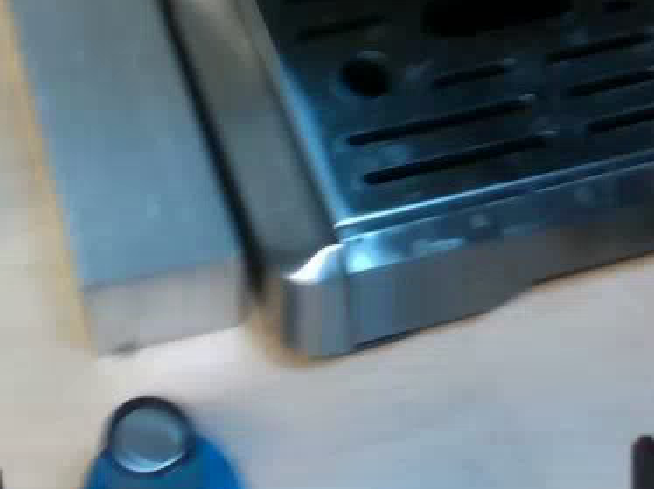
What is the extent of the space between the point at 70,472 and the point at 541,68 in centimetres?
20.5

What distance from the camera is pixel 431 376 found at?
36.4 centimetres

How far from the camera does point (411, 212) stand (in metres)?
0.329

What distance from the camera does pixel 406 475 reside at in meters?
0.345

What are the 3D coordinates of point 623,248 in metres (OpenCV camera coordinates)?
(0.101, 0.002, 0.367)

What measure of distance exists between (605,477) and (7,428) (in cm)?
19.7

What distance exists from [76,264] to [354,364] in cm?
10.3

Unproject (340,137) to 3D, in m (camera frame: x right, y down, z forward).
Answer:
(0.004, -0.034, 0.341)

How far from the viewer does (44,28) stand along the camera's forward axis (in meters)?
0.361

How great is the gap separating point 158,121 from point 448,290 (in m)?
0.110

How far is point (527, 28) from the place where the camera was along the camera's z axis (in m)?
0.373

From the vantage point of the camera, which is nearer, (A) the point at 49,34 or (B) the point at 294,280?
(B) the point at 294,280

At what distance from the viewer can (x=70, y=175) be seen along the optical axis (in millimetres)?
332

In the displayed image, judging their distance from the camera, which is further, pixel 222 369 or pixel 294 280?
pixel 222 369

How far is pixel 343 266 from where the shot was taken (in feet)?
1.053

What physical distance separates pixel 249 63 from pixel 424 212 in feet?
0.265

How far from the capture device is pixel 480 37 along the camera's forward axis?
36.9 cm

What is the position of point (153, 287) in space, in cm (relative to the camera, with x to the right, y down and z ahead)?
(-5.4, 1.3, 32.4)

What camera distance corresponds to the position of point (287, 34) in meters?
0.363

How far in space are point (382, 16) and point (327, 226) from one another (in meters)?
0.088

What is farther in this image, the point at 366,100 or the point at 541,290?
the point at 541,290
